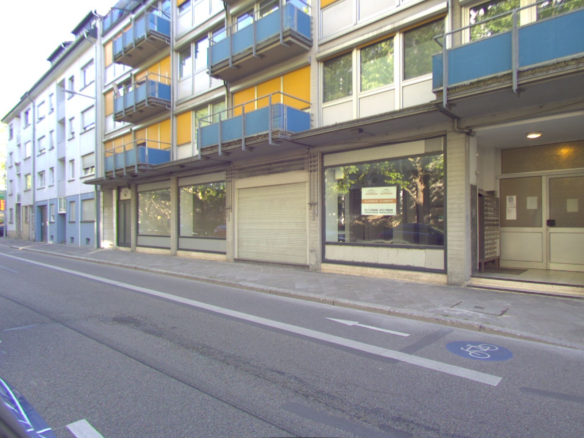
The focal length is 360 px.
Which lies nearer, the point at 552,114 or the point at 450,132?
the point at 552,114

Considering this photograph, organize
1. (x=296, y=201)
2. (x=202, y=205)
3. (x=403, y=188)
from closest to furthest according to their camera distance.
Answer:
(x=296, y=201) → (x=403, y=188) → (x=202, y=205)

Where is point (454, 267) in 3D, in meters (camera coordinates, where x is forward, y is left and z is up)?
(7.80, -3.52, -1.03)

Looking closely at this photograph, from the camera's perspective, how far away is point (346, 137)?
939 cm

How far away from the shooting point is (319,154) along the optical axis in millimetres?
10430

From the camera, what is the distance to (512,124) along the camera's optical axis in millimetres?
7262

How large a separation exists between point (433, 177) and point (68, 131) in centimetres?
2424

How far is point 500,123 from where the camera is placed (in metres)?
7.41

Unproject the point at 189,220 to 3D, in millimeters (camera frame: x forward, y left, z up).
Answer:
(16321, 4527, -66)

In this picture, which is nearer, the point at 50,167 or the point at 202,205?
the point at 202,205

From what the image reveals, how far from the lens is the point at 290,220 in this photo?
37.2 feet

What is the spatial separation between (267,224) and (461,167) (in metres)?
6.31

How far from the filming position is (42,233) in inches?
1263

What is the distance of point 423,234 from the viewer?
16137 millimetres

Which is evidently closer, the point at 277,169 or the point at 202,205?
the point at 277,169

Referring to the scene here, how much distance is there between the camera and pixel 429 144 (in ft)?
27.2

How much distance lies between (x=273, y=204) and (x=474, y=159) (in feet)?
19.8

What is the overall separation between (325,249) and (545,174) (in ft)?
19.1

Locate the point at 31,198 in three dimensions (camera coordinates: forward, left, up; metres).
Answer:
(32.92, 23.00, 1.78)

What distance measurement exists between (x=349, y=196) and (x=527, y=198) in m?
5.07

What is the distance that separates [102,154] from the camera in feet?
70.6

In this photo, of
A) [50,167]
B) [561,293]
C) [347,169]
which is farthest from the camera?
[50,167]

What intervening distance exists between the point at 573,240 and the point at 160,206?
17.7 meters
